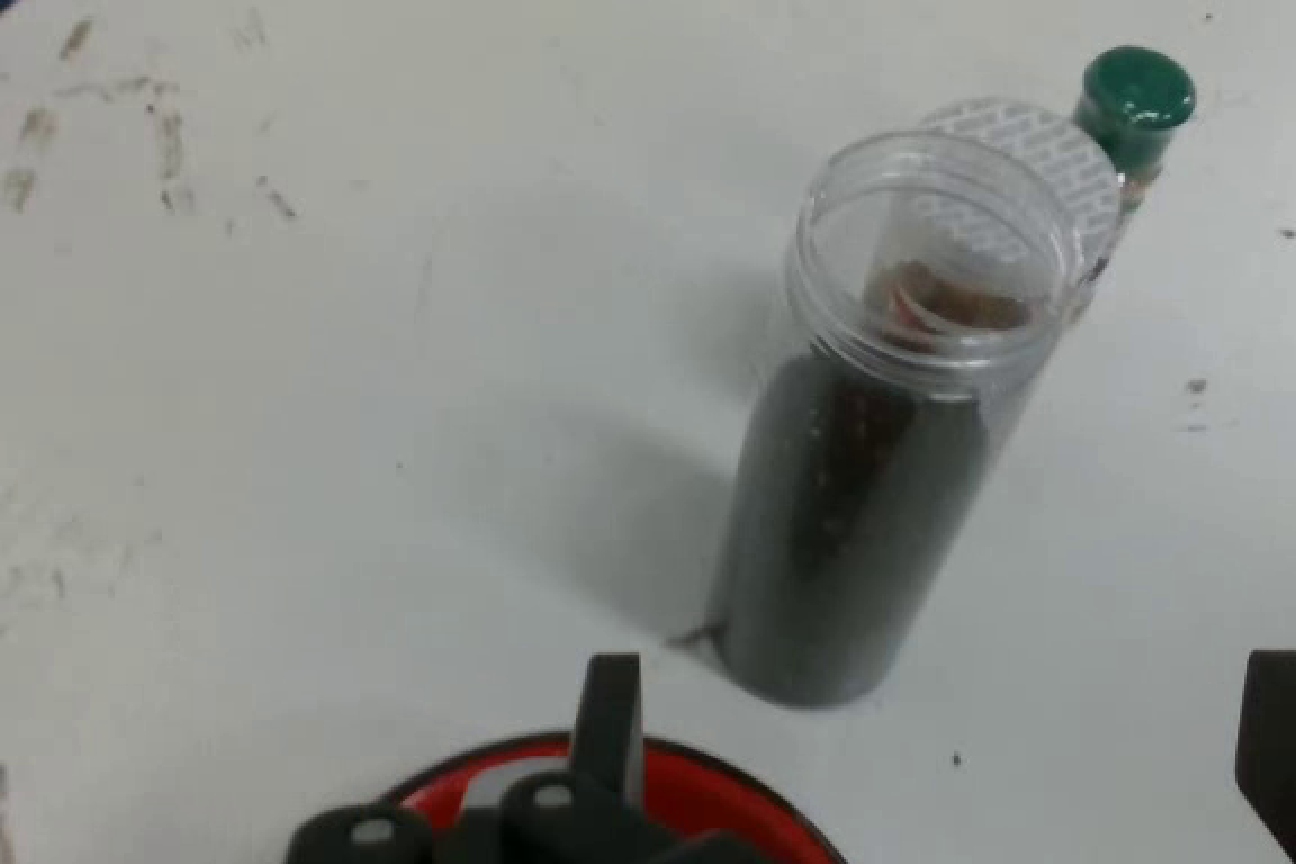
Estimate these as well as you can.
Tell me the distance between the tall jar @ (932, 264) and the green-capped bottle @ (1137, 95).
=> Straight-line distance, the tall jar @ (932, 264) to the green-capped bottle @ (1137, 95): 11.0 cm.
Would you mind estimating how wide the tall jar @ (932, 264) is?
=> A gripper closing on the tall jar @ (932, 264) needs an opening of about 5.8 cm.
How long is the tall jar @ (932, 264) at its longest point?
=> The maximum extent of the tall jar @ (932, 264) is roughly 17.0 cm.
